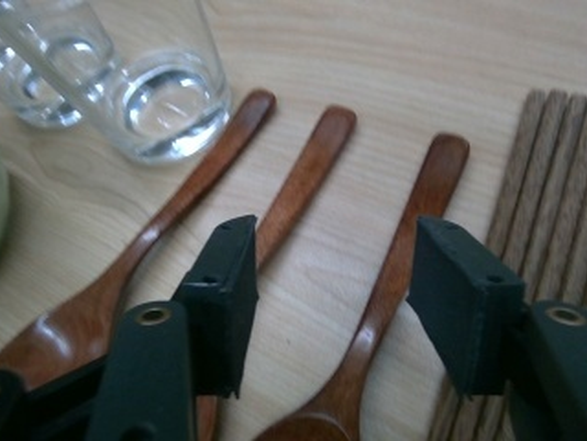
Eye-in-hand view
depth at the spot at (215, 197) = 0.177 meters
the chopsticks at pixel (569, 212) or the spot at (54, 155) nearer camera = the chopsticks at pixel (569, 212)
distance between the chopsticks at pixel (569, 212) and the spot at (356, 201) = 0.077 meters
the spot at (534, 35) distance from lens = 0.187 meters
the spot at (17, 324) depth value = 0.167 meters
